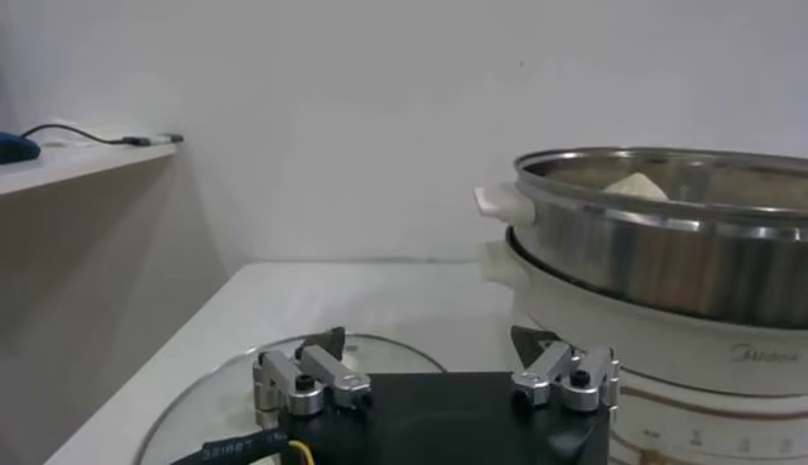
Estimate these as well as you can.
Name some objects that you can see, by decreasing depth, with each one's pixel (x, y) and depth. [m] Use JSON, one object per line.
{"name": "dark blue computer mouse", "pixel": [13, 148], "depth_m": 0.461}
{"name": "glass pot lid", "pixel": [219, 404], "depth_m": 0.397}
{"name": "white electric cooker", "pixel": [693, 391], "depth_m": 0.282}
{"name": "stainless steel steamer pot", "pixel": [730, 240], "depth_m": 0.240}

